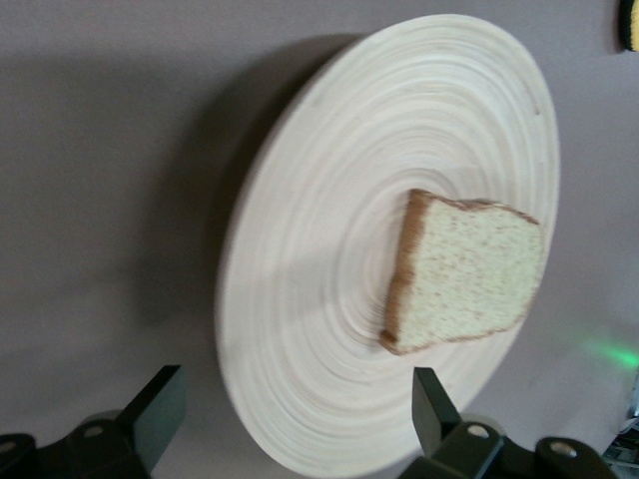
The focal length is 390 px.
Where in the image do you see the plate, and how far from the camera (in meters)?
[330,299], 0.248 meters

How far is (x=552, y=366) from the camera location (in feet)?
1.859

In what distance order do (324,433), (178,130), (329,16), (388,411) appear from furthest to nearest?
(388,411), (324,433), (329,16), (178,130)

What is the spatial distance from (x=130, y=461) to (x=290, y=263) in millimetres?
131

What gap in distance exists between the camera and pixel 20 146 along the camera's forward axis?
14.9 cm

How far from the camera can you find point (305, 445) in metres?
0.245

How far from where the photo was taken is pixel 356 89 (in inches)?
7.62

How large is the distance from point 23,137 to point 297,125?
0.354ft

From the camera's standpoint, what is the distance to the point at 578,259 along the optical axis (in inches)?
20.37

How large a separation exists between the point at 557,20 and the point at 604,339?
59.4 cm

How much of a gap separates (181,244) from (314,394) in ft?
0.423

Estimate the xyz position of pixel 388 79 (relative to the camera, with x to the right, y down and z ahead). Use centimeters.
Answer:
(3.6, -8.8, 20.7)

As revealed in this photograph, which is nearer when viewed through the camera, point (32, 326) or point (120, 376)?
point (32, 326)

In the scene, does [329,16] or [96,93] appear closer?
[96,93]

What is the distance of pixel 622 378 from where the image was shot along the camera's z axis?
33.87 inches

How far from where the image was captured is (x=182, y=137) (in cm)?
18.3

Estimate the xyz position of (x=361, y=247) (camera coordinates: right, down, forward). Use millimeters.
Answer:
(26, 3, 255)

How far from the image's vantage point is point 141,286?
0.191 meters
